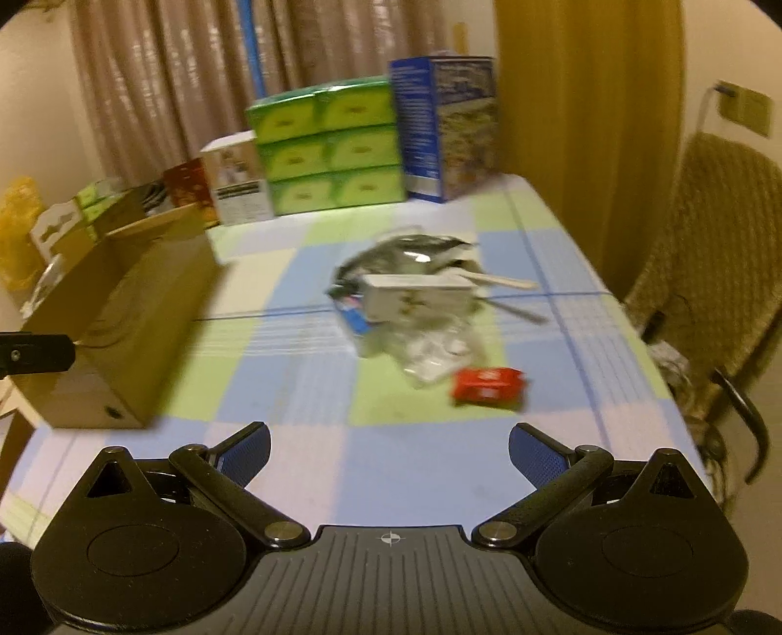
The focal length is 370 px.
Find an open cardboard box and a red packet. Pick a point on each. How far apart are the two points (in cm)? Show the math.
Open cardboard box: at (122, 313), depth ≈ 31.5 cm
Red packet: at (489, 386), depth ≈ 30.2 cm
Difference across the image ≈ 37.6 cm
Depth difference = 31.5 − 30.2 = 1.3 cm
Straight-line distance = √(difference across the image² + depth difference²) = √(37.6² + 1.3²) = 37.6 cm
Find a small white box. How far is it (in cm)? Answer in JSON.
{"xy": [416, 298], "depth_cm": 37.4}
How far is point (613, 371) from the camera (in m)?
0.319
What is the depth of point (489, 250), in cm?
51.0
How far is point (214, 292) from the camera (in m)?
0.527
